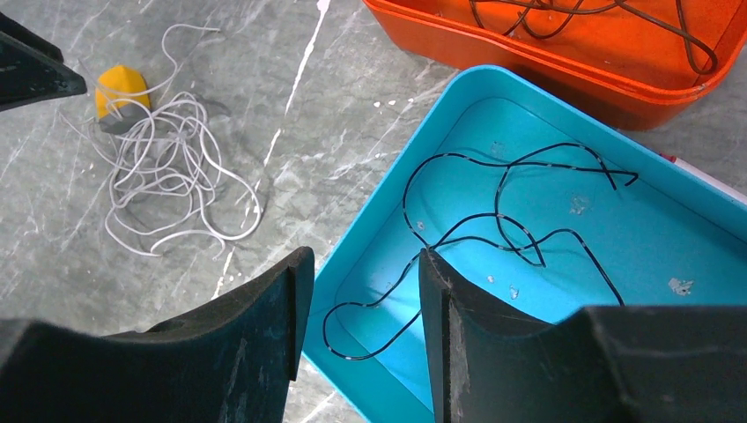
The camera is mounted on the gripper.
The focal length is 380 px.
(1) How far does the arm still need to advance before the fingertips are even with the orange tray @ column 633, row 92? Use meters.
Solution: 0.064
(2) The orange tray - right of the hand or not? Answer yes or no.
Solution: Yes
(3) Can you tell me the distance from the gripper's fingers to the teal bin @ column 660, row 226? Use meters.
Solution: 0.162
